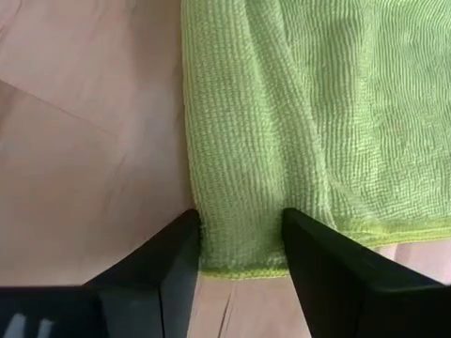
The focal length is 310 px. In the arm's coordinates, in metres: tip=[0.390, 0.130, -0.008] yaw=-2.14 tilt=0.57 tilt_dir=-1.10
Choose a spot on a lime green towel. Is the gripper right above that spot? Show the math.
Lime green towel: at (348, 90)
Where the gripper would land: (239, 221)
Error right in the image ~ 0.046 m
Error up in the image ~ 0.053 m
Image right, in the arm's axes = (cos(yaw), sin(yaw)) = (cos(-2.14), sin(-2.14)) = (-0.539, -0.842)
Image up, in the arm's axes = (-sin(yaw), cos(yaw)) = (0.842, -0.539)
Move = error right * image right + error up * image up = 0.046 * (-0.539, -0.842) + 0.053 * (0.842, -0.539) = (0.020, -0.067) m
New position = tip + move = (0.390, 0.130) + (0.020, -0.067) = (0.410, 0.063) m
Length of the move = sqrt(0.020**2 + (-0.067)**2) = 0.070 m
Lined up (within 0.02 m)? 0.070 >= 0.02, so no
